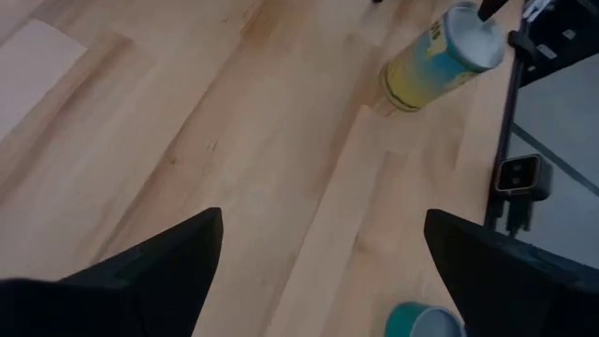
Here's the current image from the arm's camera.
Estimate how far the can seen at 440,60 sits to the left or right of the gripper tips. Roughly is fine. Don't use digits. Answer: twelve centimetres to the right
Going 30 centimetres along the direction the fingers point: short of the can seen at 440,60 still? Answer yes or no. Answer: no
